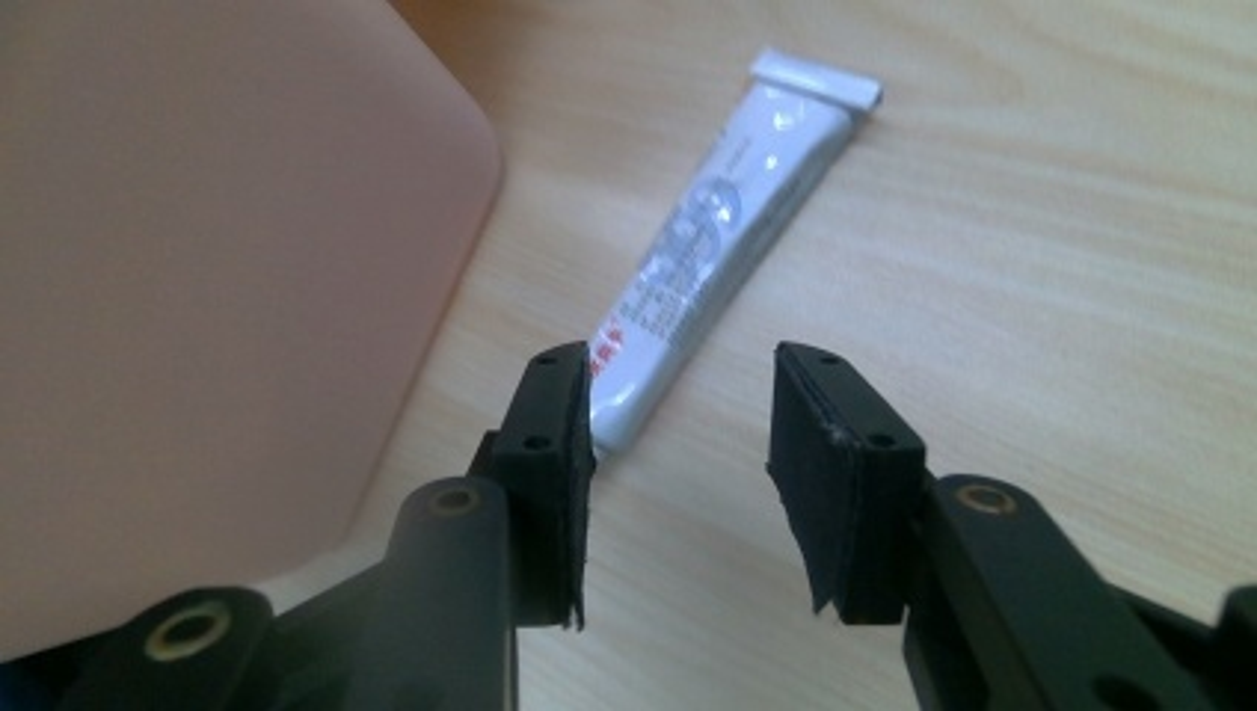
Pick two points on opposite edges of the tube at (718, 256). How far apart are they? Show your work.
Real span ≈ 2.6 cm
Edges: (665, 219), (748, 277)
Span in pixels = √((748 - 665)² + (277 - 219)²) = 101 px
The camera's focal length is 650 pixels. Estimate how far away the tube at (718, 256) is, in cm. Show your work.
Distance from the camera = focal length × real span / span in pixels = 650 × 2.6 / 101 = 16.7 cm
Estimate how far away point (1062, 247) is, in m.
0.155
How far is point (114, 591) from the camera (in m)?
0.130
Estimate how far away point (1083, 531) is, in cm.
14.8
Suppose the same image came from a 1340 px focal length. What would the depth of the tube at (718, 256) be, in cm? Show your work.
Distance from the camera = focal length × real span / span in pixels = 1340 × 2.6 / 101 = 34.5 cm
